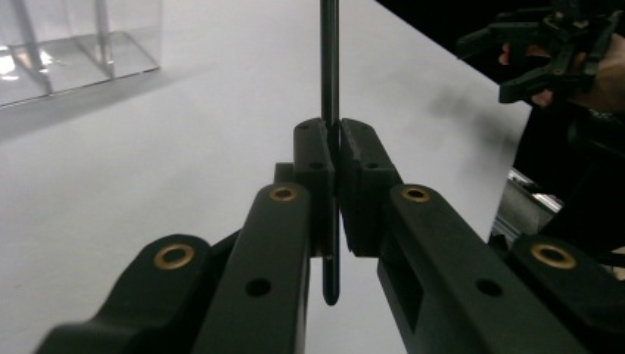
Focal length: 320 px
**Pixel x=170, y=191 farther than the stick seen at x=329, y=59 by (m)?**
0.108 m.

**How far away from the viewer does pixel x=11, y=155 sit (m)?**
0.185 m.

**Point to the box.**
x=72, y=44

